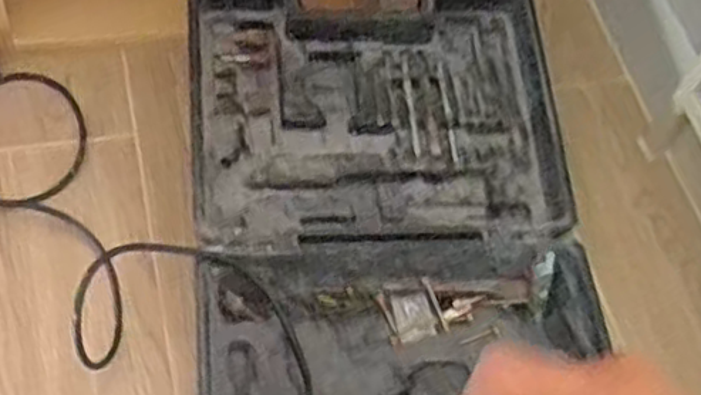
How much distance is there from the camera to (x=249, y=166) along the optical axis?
0.854 m

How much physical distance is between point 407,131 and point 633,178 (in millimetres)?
240

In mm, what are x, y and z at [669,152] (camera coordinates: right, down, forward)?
(318, -43, 941)

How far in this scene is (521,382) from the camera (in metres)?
0.344

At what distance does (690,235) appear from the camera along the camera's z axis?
90.2 centimetres

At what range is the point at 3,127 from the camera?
0.874 metres

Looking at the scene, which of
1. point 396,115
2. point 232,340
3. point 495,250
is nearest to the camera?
point 232,340

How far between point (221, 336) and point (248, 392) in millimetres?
52

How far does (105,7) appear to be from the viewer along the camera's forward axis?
950 mm

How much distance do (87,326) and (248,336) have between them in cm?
15.1

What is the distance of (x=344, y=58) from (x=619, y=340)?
1.239ft

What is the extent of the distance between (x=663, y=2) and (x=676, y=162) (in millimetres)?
176

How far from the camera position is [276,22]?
0.908m

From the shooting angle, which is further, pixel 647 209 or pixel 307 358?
pixel 647 209

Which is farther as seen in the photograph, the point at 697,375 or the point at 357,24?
the point at 357,24

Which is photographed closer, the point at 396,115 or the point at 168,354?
the point at 168,354

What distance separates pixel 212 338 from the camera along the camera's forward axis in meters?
0.717

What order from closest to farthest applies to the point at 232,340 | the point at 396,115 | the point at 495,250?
1. the point at 232,340
2. the point at 495,250
3. the point at 396,115

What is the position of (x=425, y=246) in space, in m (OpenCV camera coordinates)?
(0.065, 0.044, 0.794)

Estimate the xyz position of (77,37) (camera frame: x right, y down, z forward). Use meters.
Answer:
(-0.289, -0.168, 0.943)

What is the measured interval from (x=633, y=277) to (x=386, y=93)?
295 millimetres

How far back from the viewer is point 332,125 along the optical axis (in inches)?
35.27

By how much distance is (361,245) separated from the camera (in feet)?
2.586
